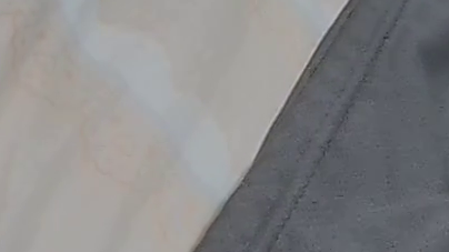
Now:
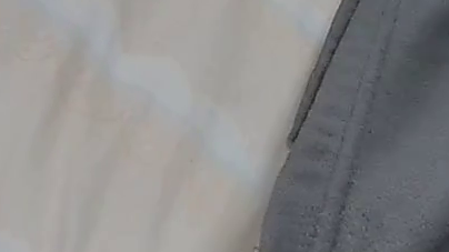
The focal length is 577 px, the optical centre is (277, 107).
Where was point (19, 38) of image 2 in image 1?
out of view
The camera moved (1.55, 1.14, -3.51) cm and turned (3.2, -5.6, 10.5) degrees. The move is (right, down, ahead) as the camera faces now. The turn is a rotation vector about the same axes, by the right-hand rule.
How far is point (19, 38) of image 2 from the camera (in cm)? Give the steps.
In image 1: out of view, so can't triangulate
Depth by eye: about 17.0 cm
